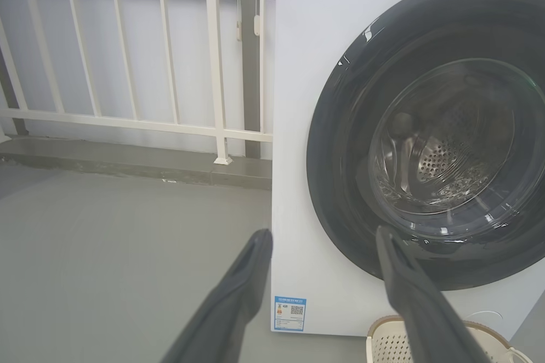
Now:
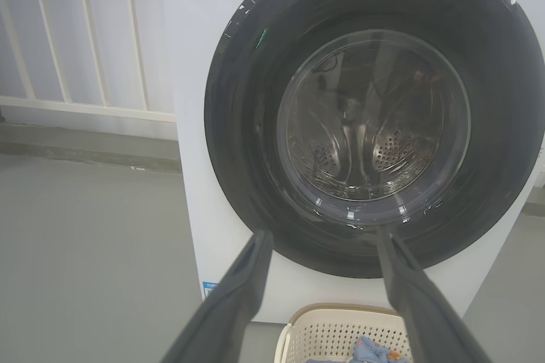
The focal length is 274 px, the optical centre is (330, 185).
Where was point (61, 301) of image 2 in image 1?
[120, 320]
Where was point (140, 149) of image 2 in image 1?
[171, 162]
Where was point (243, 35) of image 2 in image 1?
[359, 62]
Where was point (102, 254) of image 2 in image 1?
[152, 269]
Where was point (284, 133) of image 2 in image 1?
[373, 152]
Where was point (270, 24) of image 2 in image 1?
[385, 52]
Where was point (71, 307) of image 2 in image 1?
[132, 327]
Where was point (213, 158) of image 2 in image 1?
[312, 177]
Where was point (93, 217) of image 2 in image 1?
[135, 232]
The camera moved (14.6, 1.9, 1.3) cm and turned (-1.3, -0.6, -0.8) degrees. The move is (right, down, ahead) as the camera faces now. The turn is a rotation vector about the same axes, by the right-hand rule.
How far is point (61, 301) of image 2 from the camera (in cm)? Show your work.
Same point in image 1: (120, 320)
Lens distortion: too large to triangulate
Depth by eye ≈ 59.4 cm
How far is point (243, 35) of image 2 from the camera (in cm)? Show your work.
Same point in image 1: (359, 62)
Lens distortion: small
Without the rotation = (359, 62) rotated by (1.3, 0.6, 0.8) degrees = (364, 55)
Shift in x = 364 − 243 = 121 px
Pixels from centre = 364 − 330 = 34 px
Depth = (focal length × move right − pixels from centre × move ahead) / shift = (274 × 14.6 − 34 × 1.3) / 121 = (4000.4 − 44.2) / 121 = 3956.2 / 121 = 32.7 cm
